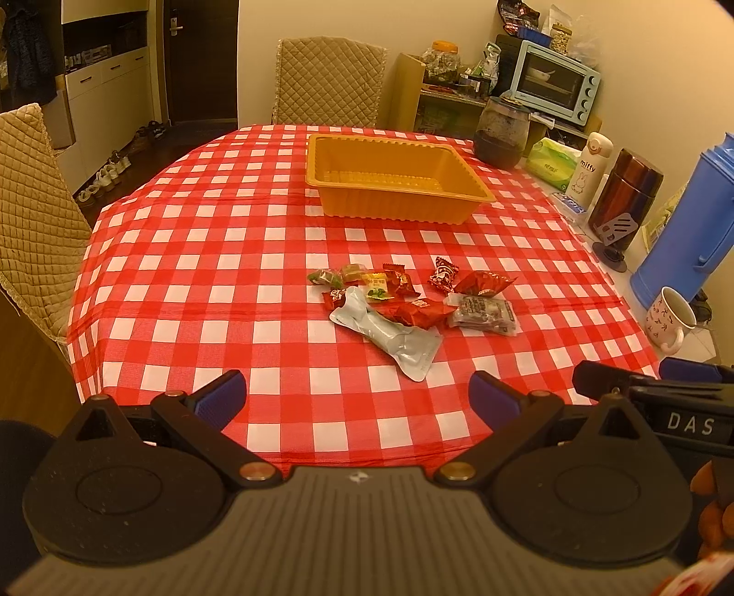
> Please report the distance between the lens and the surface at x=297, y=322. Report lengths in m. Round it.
about 0.35 metres
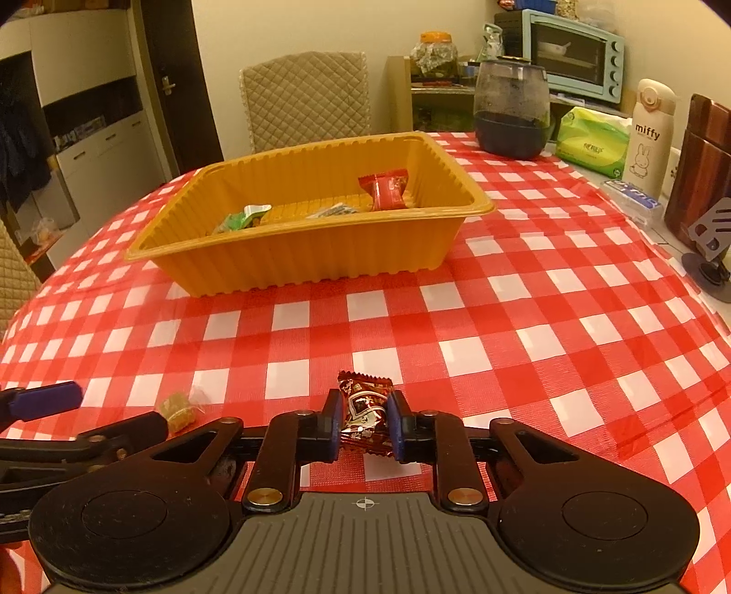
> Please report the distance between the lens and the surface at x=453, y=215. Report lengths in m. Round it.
about 0.20 metres
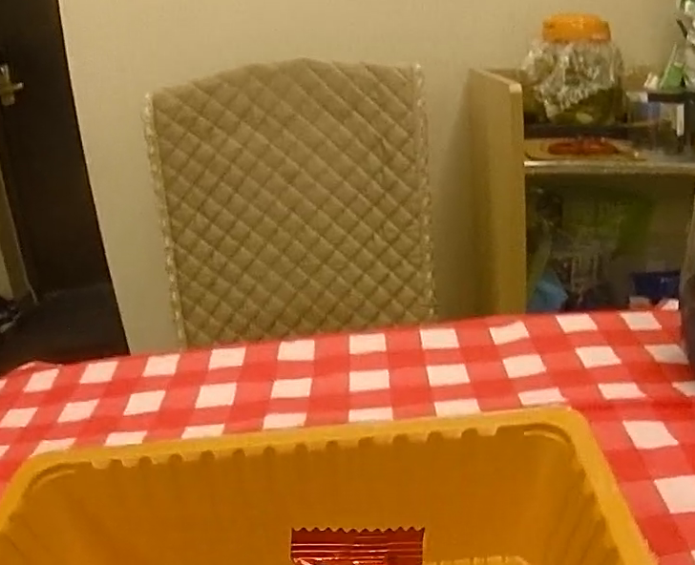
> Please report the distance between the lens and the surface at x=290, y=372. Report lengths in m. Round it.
about 0.52 metres
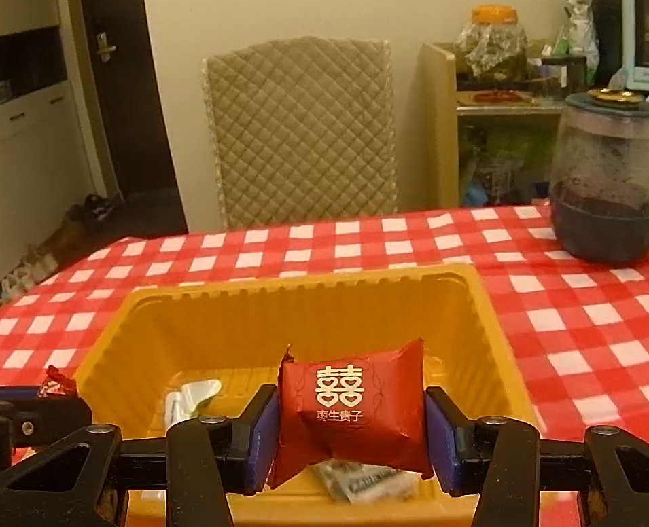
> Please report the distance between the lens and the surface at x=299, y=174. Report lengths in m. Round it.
about 1.17 metres
